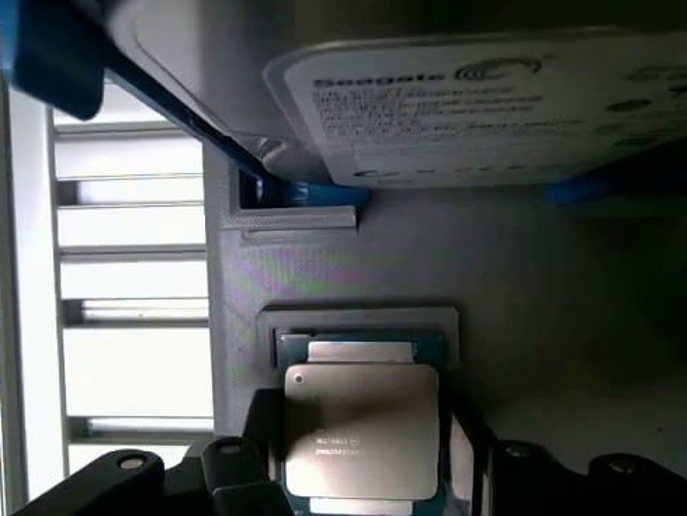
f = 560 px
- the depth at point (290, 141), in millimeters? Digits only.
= 88
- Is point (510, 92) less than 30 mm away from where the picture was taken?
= nope
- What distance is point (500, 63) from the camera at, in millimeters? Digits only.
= 52
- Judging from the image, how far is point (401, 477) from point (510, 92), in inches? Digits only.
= 4
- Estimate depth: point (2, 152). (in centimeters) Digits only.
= 18
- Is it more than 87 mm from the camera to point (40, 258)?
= yep
